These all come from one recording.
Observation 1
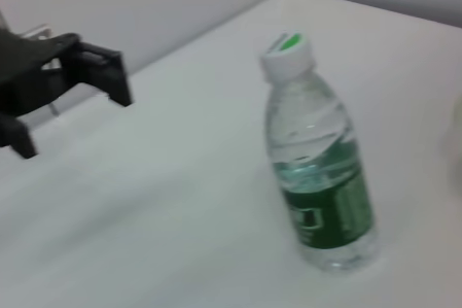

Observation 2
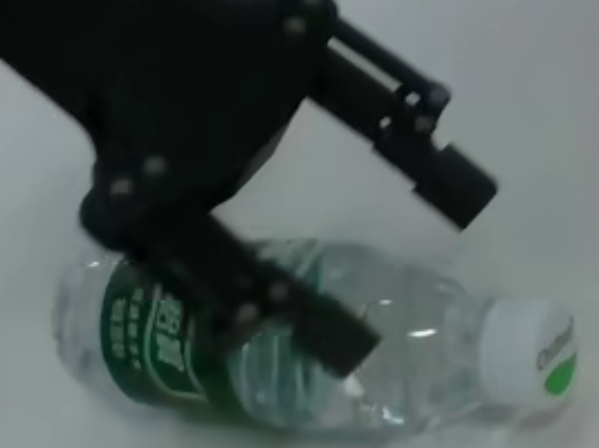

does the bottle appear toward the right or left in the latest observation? right
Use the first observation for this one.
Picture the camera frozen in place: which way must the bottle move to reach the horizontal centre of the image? left
